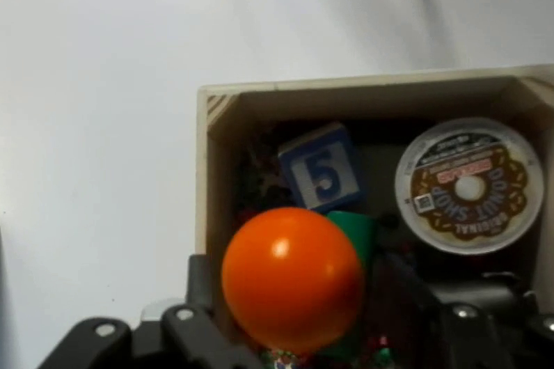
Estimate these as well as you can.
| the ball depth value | 6.4 inches |
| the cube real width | 1.1 inches |
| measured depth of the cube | 8.1 inches |
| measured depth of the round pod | 7.2 inches |
